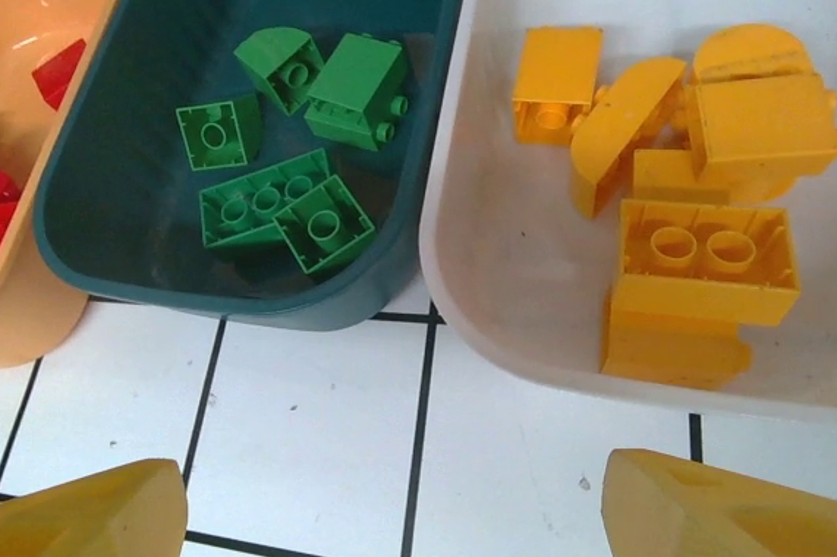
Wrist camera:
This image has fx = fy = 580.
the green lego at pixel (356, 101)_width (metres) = 0.044
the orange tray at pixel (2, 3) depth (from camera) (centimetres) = 35.8
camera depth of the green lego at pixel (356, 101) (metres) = 0.258
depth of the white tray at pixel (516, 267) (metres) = 0.241
